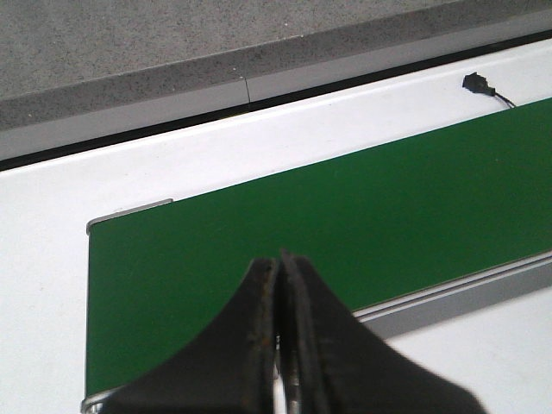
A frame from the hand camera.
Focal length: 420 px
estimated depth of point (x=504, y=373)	326 millimeters
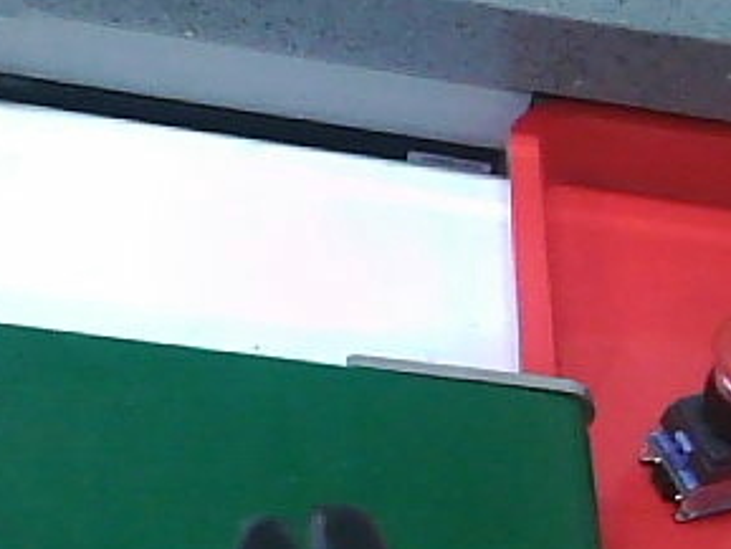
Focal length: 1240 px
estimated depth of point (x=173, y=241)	505 millimeters
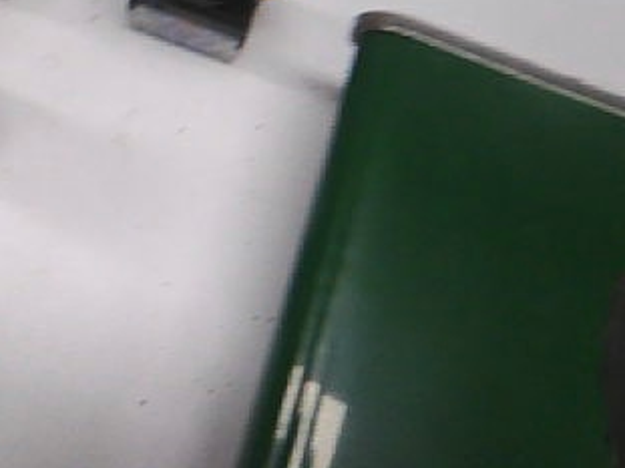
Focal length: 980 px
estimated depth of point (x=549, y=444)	244 millimeters
